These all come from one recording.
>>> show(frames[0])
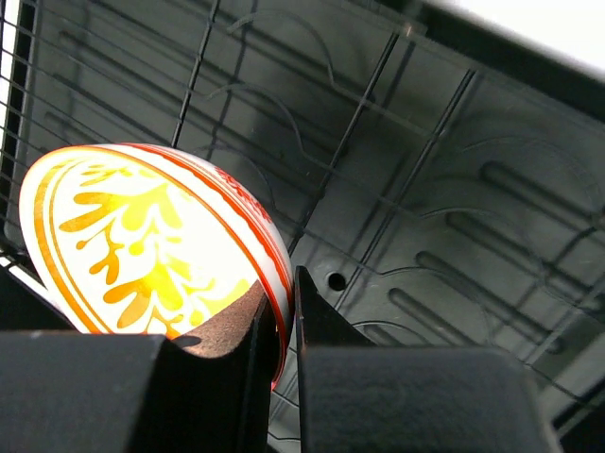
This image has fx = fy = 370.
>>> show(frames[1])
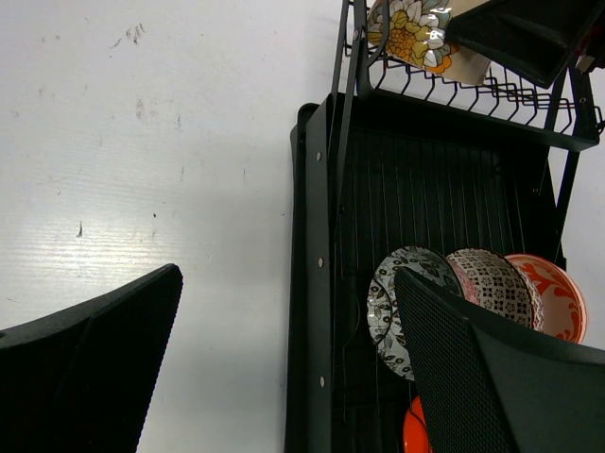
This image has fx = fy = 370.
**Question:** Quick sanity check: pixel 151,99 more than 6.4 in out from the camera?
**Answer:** Yes

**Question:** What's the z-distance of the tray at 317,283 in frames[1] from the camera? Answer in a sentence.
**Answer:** It's about 12.5 in away.

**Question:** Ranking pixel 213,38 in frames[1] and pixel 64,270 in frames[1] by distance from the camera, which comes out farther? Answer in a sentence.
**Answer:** Pixel 213,38 in frames[1] is more distant.

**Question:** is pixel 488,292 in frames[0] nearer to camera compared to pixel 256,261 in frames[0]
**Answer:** No

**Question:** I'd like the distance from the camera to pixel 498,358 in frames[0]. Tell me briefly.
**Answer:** Looks like 1.3 in.

